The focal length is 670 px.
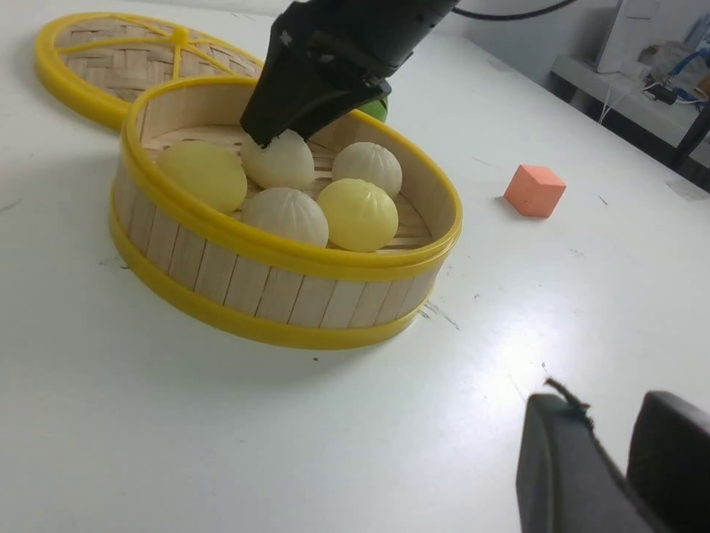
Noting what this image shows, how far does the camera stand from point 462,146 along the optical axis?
28.60 inches

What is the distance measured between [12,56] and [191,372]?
1.216 feet

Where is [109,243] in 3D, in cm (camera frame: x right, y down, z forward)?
(-14.7, -1.4, 40.0)

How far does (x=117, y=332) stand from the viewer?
344 mm

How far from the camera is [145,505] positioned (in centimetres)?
27.2

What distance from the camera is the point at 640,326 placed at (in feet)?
1.742

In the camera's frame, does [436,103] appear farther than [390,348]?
Yes

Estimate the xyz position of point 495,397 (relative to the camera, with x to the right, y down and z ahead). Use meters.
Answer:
(0.084, 0.078, 0.401)

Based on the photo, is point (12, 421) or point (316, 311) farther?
point (316, 311)

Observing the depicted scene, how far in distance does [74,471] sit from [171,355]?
8.2 cm

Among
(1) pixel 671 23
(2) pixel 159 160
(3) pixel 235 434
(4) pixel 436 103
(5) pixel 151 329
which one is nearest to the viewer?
(3) pixel 235 434

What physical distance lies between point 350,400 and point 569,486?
0.276 m

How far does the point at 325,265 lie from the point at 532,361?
6.88 inches

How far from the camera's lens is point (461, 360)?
0.420m

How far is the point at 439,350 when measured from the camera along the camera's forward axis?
42.1 cm

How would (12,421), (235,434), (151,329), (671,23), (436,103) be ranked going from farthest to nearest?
(671,23) > (436,103) > (151,329) > (235,434) > (12,421)

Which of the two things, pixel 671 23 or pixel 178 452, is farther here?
pixel 671 23

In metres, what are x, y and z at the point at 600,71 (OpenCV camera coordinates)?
(0.471, -0.375, 1.304)

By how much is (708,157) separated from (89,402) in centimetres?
110.4

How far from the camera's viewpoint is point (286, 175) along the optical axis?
1.449ft

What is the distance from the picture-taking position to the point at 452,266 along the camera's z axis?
0.510 metres

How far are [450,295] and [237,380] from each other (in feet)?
0.616

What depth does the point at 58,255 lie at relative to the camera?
1.235 feet
